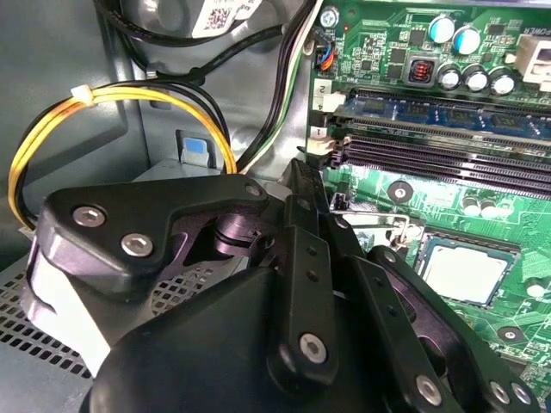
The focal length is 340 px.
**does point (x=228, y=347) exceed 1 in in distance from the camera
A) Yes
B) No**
A

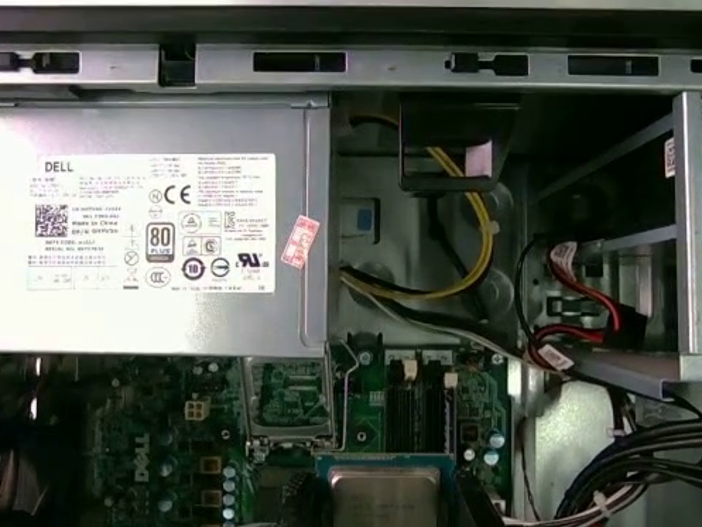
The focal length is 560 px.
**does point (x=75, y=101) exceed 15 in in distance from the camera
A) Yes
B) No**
B

